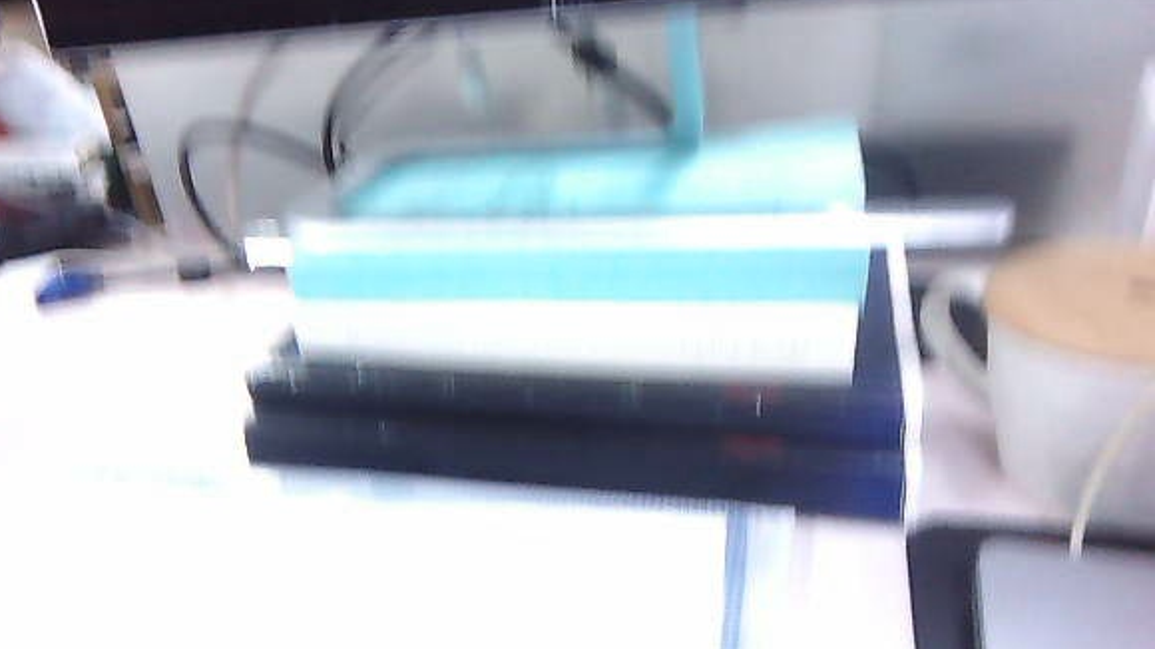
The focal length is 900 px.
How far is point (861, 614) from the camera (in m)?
0.31
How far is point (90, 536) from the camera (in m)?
0.40
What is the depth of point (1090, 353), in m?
0.30
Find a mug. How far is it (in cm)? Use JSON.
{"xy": [1068, 369], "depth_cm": 30.3}
